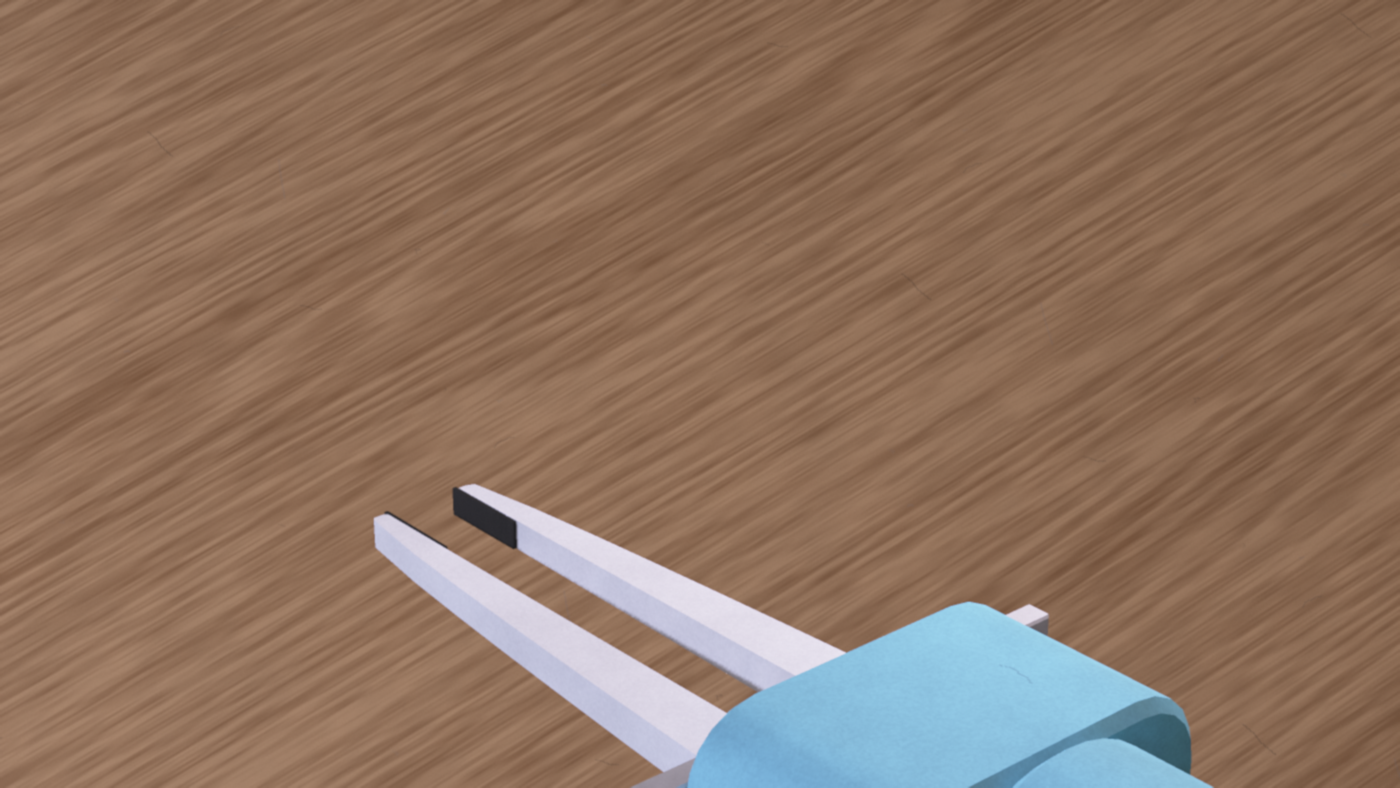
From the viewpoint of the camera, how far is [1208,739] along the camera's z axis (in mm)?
1598

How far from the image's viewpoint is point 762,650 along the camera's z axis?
1.653ft

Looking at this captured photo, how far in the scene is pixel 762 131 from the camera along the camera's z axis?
5.808 ft

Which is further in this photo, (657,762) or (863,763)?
(657,762)

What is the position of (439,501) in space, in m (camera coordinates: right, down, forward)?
(-0.163, 0.067, 1.664)

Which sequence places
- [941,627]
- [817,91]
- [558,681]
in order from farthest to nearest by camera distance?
[817,91] → [558,681] → [941,627]

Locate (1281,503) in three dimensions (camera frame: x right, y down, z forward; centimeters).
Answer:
(36.4, 6.8, 165.9)

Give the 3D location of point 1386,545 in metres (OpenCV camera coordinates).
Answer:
(0.426, 0.094, 1.647)

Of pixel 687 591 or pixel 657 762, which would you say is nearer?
pixel 657 762

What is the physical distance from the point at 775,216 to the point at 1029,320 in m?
0.18

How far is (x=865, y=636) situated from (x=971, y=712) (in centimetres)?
118.7

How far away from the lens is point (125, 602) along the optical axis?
1639 mm

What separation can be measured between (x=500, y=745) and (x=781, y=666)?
3.680 ft

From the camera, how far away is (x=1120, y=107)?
177.5 centimetres

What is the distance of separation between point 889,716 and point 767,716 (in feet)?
0.07

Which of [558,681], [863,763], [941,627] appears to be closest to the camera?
[863,763]

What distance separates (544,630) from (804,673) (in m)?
0.07

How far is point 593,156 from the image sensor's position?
5.786 feet

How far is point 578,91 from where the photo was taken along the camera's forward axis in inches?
70.23

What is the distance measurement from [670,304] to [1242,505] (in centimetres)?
38.5

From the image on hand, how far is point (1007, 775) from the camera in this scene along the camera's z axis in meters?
0.43

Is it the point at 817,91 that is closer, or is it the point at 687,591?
the point at 687,591

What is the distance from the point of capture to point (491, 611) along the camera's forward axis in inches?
20.42
